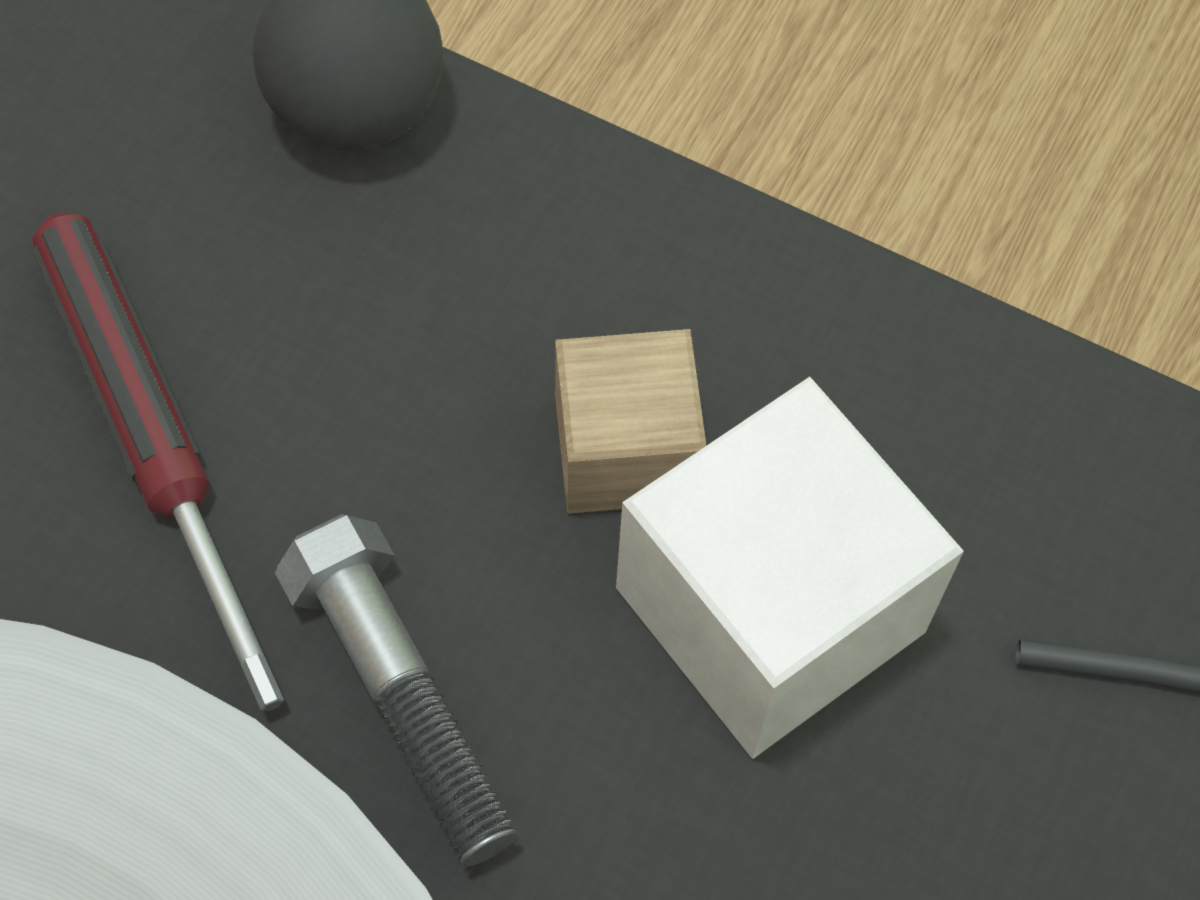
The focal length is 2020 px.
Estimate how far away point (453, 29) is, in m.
1.38
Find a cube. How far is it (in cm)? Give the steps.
Location: (624, 413)
Edge pixels: (558, 427), (701, 412)
Apparent span = sqrt((701 - 558)^2 + (427 - 412)^2) = 144 px
Real span ≈ 2.7 cm
Depth = focal length * real span / apparent span = 2020 * 2.7 / 144 = 37.9 cm
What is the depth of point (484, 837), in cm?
35.8
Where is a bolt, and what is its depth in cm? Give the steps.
Location: (396, 677)
Edge pixels: (314, 527), (495, 854)
Apparent span = sqrt((495 - 314)^2 + (854 - 527)^2) = 374 px
Real span ≈ 7.0 cm
Depth = focal length * real span / apparent span = 2020 * 7.0 / 374 = 37.8 cm
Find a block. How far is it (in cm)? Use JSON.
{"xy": [782, 565], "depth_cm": 35.1}
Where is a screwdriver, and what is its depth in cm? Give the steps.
Location: (141, 412)
Edge pixels: (130, 476), (196, 447)
Apparent span = sqrt((196 - 130)^2 + (476 - 447)^2) = 72 px
Real span ≈ 1.4 cm
Depth = focal length * real span / apparent span = 2020 * 1.4 / 72 = 39.3 cm
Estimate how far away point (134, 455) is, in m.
0.39
